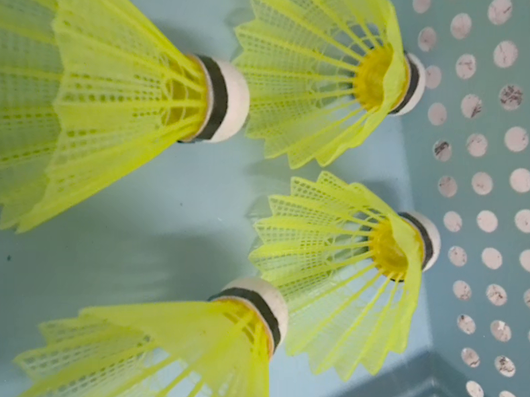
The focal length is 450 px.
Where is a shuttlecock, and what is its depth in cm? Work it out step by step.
Position in the image: (346, 251)
Edges: (306, 353), (365, 187)
Size in pixels = sqrt((365 - 306)^2 + (353 - 187)^2) = 176 px
Real size: about 6.6 cm
Depth = focal length * real size / size in pixels = 450 * 6.6 / 176 = 16.9 cm
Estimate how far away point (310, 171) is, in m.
0.185
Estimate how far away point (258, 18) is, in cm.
16.6
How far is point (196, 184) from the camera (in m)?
0.160
